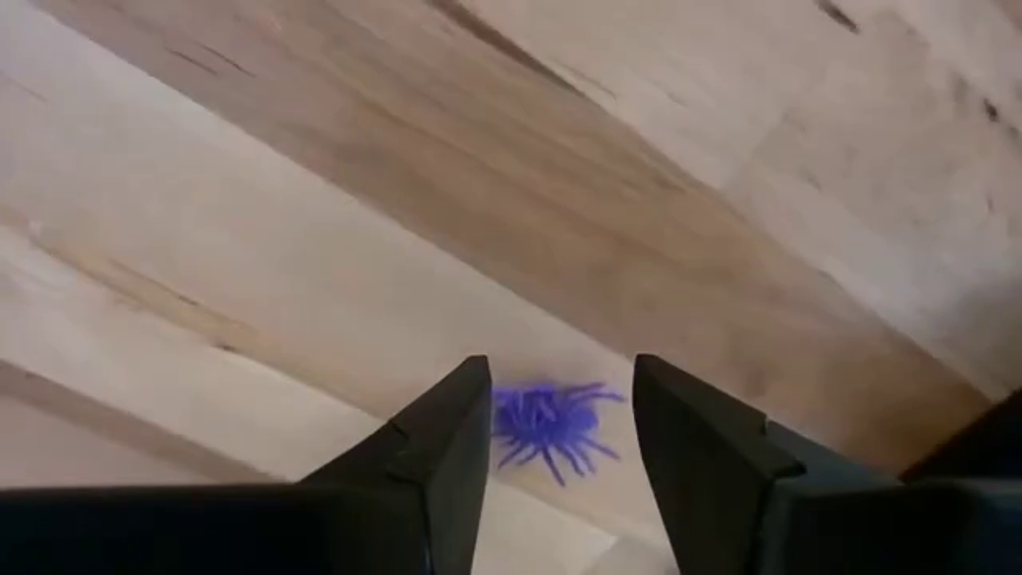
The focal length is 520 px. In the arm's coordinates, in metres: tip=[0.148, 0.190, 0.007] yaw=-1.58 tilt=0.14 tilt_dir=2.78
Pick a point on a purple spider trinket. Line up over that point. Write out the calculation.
Purple spider trinket: at (550, 424)
Where the gripper would land: (568, 337)
Offset right in the picture: about -0.004 m
Offset up in the picture: about -0.025 m
Picture right, in the arm's axes = (cos(yaw), sin(yaw)) = (cos(-1.58), sin(-1.58)) = (-0.009, -1.000)
Picture up, in the arm's axes = (-sin(yaw), cos(yaw)) = (1.000, -0.009)
Move = offset right * picture right + offset up * picture up = -0.004 * (-0.009, -1.000) + (-0.025) * (1.000, -0.009) = (-0.025, 0.004) m
New position = tip + move = (0.148, 0.190) + (-0.025, 0.004) = (0.123, 0.194) m
Distance to move = sqrt((-0.025)^2 + 0.004^2) = 0.025 m
Already lined up (within 0.02 m)? 0.025 >= 0.02, so no
